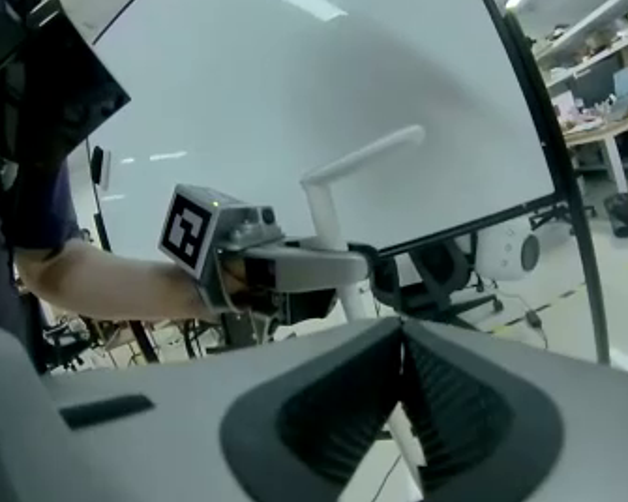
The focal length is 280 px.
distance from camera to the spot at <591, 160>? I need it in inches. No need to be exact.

85 in

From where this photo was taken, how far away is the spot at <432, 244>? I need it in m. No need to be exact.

0.46 m

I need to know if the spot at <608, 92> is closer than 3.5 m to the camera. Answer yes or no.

yes

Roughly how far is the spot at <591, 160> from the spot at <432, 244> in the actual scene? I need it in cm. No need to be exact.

355 cm

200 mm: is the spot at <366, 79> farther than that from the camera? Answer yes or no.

yes

